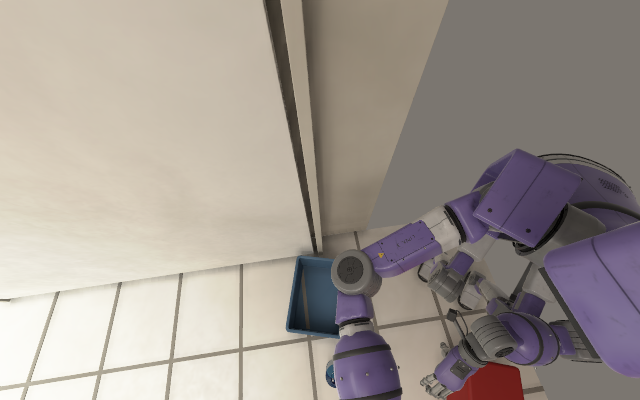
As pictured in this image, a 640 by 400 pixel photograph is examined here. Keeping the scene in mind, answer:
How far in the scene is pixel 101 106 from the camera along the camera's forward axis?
384 millimetres

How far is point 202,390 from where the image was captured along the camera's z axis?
1026 mm

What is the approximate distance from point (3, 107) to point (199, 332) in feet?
3.48

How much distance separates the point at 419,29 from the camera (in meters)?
0.44

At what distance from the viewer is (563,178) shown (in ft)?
1.29

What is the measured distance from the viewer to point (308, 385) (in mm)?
1021

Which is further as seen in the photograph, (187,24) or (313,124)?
(313,124)

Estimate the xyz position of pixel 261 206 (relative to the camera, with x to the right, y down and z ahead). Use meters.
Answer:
(-0.174, 0.019, 0.741)

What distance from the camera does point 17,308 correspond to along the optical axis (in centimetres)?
119.9

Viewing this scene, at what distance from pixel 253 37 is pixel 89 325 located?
150.6 cm

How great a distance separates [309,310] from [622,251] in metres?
1.09

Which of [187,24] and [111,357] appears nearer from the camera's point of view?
[187,24]

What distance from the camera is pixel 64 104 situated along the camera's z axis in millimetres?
372

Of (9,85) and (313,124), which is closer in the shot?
(9,85)

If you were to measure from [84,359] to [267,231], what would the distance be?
103.3 cm

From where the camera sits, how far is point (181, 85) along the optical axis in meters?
0.37

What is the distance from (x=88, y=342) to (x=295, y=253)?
1.00m

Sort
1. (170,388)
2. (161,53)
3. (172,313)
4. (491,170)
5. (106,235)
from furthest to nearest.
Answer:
(172,313) → (170,388) → (106,235) → (491,170) → (161,53)

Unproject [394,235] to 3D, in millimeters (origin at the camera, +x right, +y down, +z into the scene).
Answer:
(155, 74, 519)

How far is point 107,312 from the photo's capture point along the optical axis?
117.7 cm

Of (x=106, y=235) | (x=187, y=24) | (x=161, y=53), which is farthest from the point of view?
(x=106, y=235)

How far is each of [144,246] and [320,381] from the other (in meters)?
0.86

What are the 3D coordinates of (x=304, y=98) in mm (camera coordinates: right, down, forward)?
(-26, -167, 412)
